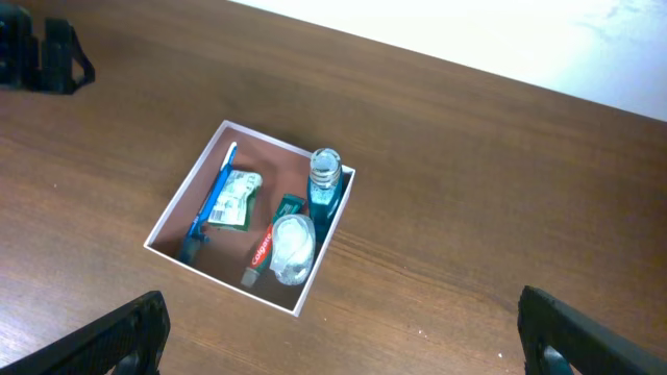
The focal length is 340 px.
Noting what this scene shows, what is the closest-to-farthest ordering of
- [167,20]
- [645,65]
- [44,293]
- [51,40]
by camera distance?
[51,40]
[44,293]
[645,65]
[167,20]

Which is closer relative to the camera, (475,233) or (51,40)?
(51,40)

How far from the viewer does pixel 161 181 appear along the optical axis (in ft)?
1.709

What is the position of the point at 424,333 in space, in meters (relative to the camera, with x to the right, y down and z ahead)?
(0.125, 0.196, 0.448)

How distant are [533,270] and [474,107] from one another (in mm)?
290

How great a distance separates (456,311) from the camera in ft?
1.511

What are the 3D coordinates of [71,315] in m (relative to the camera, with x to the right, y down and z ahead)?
(-0.341, 0.169, 0.440)

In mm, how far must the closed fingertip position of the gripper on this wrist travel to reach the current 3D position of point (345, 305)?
386

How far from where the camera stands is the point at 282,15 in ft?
2.228

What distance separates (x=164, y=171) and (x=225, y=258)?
0.178 metres

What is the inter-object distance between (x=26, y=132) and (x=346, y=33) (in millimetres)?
581

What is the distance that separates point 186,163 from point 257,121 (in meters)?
0.135

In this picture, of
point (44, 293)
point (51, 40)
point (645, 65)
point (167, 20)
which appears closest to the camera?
point (51, 40)

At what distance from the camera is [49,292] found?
0.451 meters

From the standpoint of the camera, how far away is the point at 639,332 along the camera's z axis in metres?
0.459

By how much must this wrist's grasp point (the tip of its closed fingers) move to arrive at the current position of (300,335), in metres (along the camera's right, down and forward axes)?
(-0.039, 0.161, 0.347)

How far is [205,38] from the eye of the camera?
2.125 feet

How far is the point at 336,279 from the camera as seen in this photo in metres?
0.472

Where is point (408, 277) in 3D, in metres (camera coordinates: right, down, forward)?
(0.110, 0.129, 0.477)

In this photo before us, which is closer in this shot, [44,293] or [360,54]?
[44,293]

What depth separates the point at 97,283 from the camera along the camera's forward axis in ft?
1.500

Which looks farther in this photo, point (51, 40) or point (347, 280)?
point (347, 280)

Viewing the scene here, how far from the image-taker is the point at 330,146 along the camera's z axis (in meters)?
0.560

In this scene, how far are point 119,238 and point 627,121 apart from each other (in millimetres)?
872

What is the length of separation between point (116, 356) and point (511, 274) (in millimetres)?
520

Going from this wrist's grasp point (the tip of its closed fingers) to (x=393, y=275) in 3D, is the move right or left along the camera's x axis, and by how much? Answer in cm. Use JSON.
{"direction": "right", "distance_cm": 8.9}

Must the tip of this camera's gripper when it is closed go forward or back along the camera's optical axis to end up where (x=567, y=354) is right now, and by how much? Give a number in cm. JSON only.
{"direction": "back", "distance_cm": 2.2}
